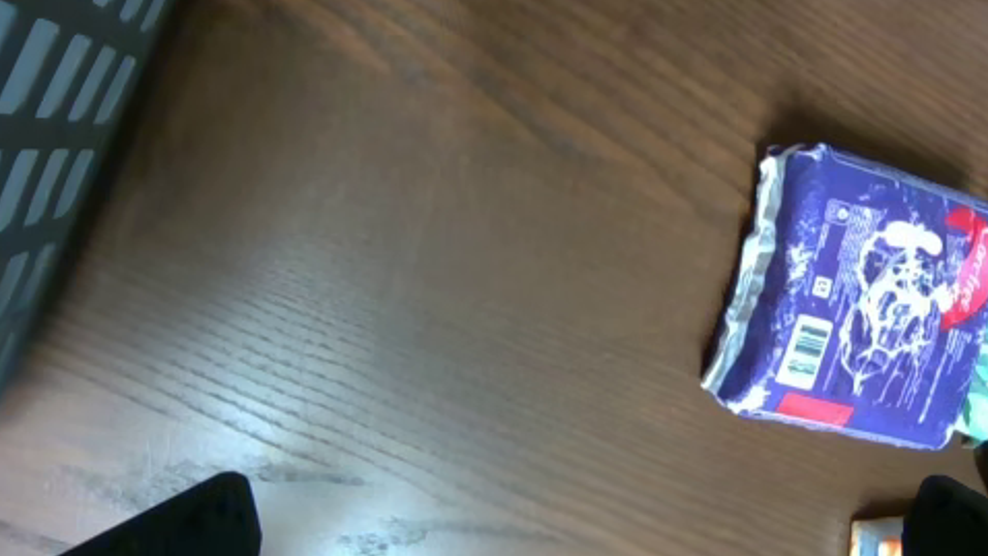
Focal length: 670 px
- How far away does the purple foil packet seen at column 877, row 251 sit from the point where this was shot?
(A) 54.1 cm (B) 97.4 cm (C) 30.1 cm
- C
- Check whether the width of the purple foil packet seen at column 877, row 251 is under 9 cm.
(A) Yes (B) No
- B
